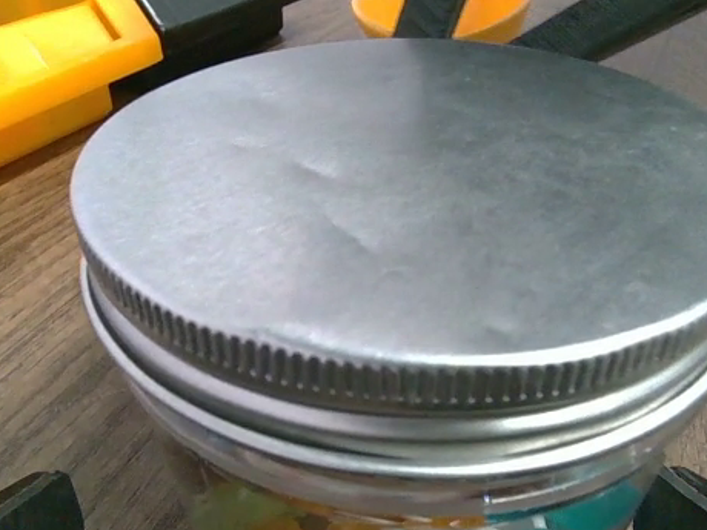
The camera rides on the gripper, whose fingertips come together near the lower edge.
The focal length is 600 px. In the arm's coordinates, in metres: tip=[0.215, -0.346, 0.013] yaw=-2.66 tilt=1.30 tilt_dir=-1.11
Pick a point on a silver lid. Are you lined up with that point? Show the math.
Silver lid: pixel (381, 225)
Going straight down, the gripper lands at: (359, 507)
Error right in the image ≈ 0.000 m
Error up in the image ≈ 0.000 m
Image right, in the arm's axes = (cos(yaw), sin(yaw)) = (cos(-2.66), sin(-2.66)) = (-0.886, -0.463)
Image up, in the arm's axes = (-sin(yaw), cos(yaw)) = (0.463, -0.886)
Move = error right × image right + error up × image up = 0.000 × (-0.886, -0.463) + 0.000 × (0.463, -0.886) = (0.000, 0.000) m
Target = tip + move = (0.215, -0.346) + (0.000, 0.000) = (0.215, -0.346) m
Distance to move = √(0.000² + 0.000²) = 0.000 m
Lined up (within 0.02 m)? 0.000 < 0.02, so yes
